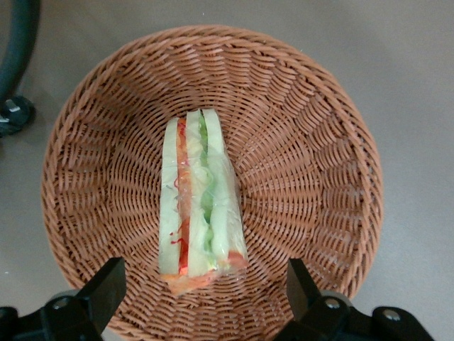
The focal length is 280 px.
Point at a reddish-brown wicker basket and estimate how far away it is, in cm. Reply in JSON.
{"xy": [319, 142], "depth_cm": 24.6}
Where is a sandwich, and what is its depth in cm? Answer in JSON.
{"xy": [198, 206], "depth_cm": 17.8}
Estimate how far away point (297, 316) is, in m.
0.123
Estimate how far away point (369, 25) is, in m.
0.256
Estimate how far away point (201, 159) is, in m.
0.206
